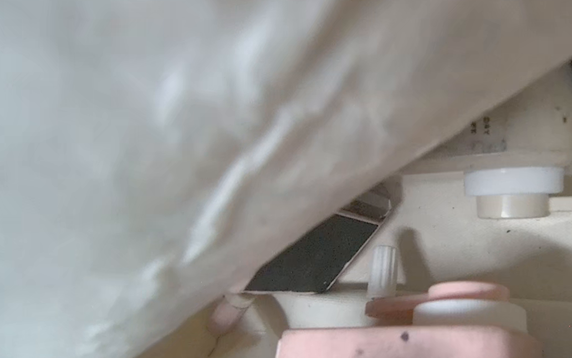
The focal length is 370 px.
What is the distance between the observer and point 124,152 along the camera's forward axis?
56mm

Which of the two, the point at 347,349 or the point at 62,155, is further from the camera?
the point at 347,349

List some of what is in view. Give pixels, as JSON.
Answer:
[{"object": "cream sharpener", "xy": [519, 148]}]

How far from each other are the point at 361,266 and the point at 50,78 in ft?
0.445

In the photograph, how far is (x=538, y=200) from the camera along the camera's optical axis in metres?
0.112

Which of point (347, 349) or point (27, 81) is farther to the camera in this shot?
point (347, 349)

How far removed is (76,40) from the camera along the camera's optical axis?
0.053m

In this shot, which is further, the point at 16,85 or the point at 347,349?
the point at 347,349

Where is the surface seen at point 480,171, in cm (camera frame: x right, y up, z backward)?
(6.8, 0.3, -11.9)

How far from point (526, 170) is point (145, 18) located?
112 millimetres

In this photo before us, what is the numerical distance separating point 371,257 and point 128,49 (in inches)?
4.87

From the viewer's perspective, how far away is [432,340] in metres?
0.079

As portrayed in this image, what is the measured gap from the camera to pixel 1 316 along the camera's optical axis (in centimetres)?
7.5

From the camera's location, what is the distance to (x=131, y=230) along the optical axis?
0.062 m

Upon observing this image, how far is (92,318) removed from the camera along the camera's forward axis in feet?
0.245

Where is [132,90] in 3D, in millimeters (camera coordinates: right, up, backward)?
(-18, 10, -54)

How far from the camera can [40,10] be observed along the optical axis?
0.052 m

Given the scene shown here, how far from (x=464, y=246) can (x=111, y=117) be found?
13.3 centimetres
